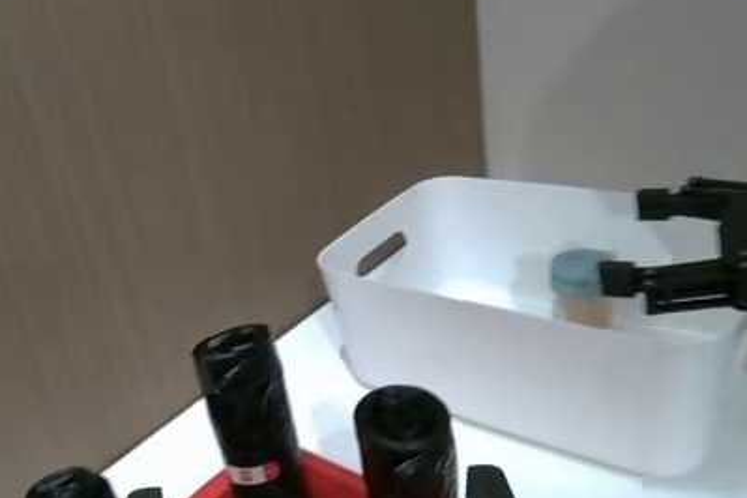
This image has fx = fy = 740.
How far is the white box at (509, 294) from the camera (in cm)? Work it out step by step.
Actual size ≈ 29.7 cm
Edge pixels: (335, 241), (728, 362)
Size in pixels = √((728 - 335)² + (362 - 241)²) = 411 px
Depth = focal length · actual size / size in pixels = 740 · 29.7 / 411 = 53.5 cm
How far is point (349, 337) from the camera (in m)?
0.596
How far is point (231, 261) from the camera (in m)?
0.646
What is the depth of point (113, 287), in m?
0.563
